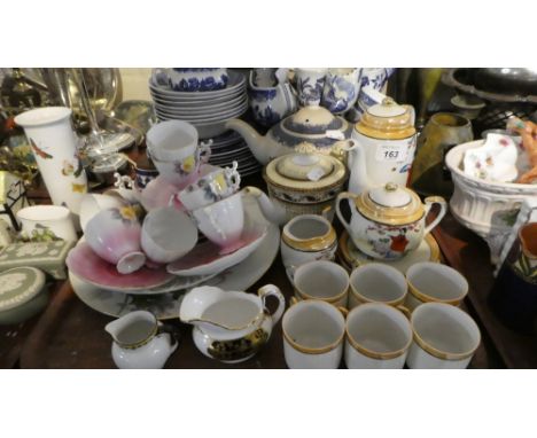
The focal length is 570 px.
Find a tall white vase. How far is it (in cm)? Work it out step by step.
Pixel: (56, 154)
Edge pixels: (39, 108), (77, 213)
Size in pixels = √((77 - 39)² + (213 - 108)²) = 112 px
Physical size ≈ 17.8 cm
Distance from the camera = focal length × physical size / size in pixels = 570 × 17.8 / 112 = 90.6 cm
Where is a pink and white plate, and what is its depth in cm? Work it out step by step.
Pixel: (110, 273)
Edge pixels: (65, 260), (166, 282)
Size in pixels = √((166 - 65)² + (282 - 260)²) = 103 px
Physical size ≈ 13.5 cm
Distance from the camera = focal length × physical size / size in pixels = 570 × 13.5 / 103 = 74.7 cm
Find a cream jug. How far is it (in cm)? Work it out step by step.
Pixel: (231, 321)
Edge pixels: (183, 321), (279, 319)
Size in pixels = √((279 - 183)² + (321 - 319)²) = 96 px
Physical size ≈ 11.8 cm
Distance from the camera = focal length × physical size / size in pixels = 570 × 11.8 / 96 = 70.1 cm
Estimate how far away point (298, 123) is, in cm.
95.2
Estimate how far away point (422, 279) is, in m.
0.771
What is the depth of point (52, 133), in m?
0.871
